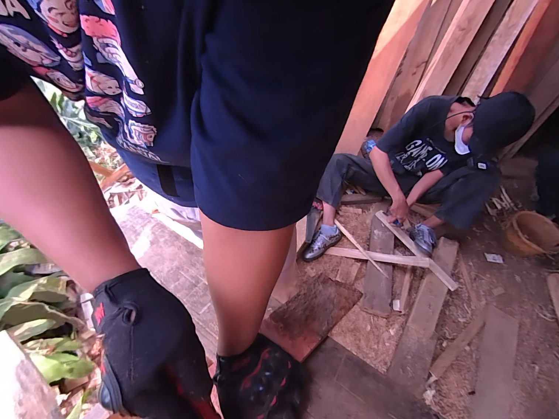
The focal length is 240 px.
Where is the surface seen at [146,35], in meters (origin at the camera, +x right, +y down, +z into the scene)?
(-0.089, -0.116, 0.160)

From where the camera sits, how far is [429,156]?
4.121ft

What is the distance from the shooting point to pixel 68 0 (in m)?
0.16

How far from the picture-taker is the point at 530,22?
116.3 cm

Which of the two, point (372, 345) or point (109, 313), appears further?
point (372, 345)

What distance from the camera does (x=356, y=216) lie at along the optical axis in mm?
1458

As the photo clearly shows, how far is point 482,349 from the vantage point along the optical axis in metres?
1.02

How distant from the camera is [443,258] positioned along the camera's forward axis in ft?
3.96

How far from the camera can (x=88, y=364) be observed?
987 millimetres

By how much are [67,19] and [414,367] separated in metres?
1.26

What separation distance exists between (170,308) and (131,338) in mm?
39

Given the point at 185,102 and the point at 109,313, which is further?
the point at 109,313

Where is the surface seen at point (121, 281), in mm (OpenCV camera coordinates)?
(-157, 72, 239)

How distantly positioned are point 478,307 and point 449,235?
0.41 metres

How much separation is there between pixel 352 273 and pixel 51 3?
4.152ft

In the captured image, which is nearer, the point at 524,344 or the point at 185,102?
the point at 185,102

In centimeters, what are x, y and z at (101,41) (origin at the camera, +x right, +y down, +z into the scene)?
(-13.5, -12.8, 18.2)

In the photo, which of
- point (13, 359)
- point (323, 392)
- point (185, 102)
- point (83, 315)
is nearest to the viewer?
point (185, 102)

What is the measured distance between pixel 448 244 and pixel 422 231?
14.8 cm

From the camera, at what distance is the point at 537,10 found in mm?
1140

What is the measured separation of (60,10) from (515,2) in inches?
78.63

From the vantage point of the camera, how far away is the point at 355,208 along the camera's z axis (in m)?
1.50

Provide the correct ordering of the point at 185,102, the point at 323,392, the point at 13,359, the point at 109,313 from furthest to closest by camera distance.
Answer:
the point at 13,359, the point at 323,392, the point at 109,313, the point at 185,102
